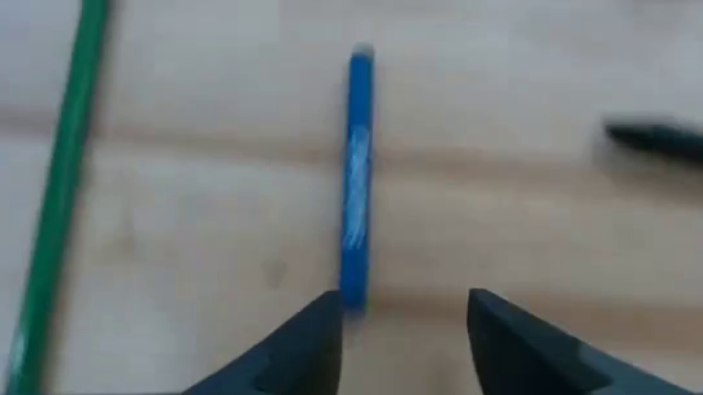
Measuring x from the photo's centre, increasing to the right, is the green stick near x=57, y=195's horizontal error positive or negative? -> Negative
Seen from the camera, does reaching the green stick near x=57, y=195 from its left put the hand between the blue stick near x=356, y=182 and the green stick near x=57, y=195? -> No
